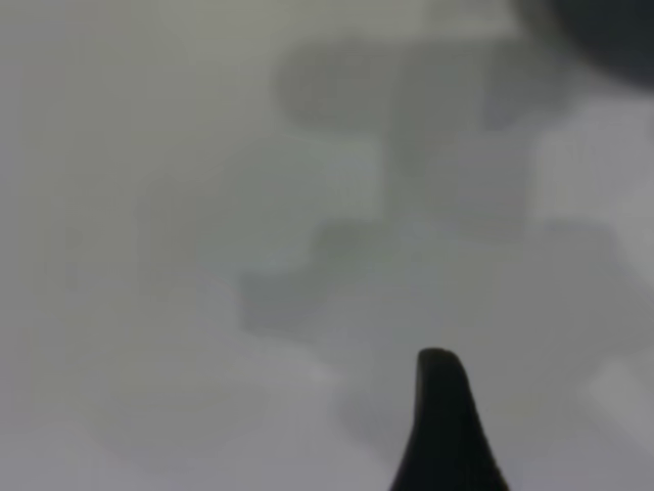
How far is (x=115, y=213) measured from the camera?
0.255m

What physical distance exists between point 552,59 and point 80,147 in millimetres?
180

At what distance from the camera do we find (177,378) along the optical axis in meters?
0.274

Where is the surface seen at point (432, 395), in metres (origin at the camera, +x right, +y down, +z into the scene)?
(0.017, 0.025, 0.108)

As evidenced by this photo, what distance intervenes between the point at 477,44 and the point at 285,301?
0.122 meters

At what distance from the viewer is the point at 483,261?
0.241m

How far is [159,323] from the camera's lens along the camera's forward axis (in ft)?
0.879

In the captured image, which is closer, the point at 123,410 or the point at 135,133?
the point at 135,133

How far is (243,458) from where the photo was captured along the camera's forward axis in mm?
280

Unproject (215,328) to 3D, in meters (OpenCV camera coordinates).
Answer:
(-0.050, 0.032, 0.265)

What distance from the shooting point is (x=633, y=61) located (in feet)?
0.703

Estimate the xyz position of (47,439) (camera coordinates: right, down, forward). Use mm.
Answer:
(-132, 86, 292)

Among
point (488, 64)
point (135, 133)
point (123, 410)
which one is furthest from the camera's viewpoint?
point (123, 410)

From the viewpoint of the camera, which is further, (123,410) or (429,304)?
(123,410)

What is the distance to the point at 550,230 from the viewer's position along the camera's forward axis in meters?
0.235

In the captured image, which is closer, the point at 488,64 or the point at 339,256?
the point at 488,64

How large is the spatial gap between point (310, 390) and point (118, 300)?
3.55 inches

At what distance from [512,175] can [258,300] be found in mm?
112

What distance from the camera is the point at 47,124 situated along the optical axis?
24.8cm

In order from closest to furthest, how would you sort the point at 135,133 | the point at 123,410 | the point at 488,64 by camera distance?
the point at 488,64, the point at 135,133, the point at 123,410

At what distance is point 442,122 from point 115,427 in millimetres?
195

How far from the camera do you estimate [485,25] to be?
0.722 ft

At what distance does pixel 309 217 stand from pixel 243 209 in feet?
0.087
